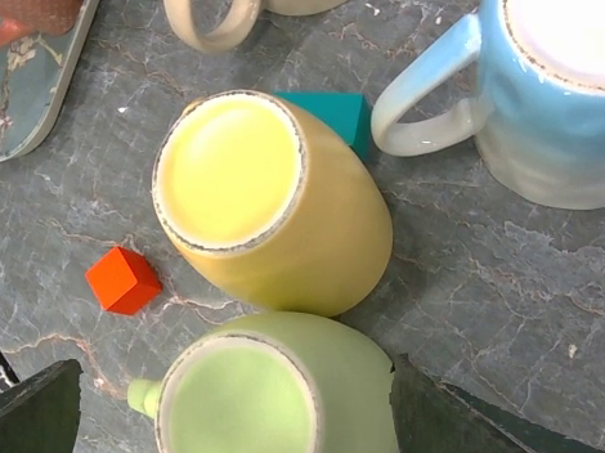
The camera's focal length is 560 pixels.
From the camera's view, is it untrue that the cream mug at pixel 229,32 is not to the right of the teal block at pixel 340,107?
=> No.
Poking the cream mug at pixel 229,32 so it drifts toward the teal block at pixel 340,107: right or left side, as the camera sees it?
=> Left.
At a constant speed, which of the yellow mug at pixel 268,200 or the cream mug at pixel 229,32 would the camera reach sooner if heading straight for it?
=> The yellow mug.
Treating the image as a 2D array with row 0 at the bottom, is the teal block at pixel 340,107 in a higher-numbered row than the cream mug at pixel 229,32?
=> No.
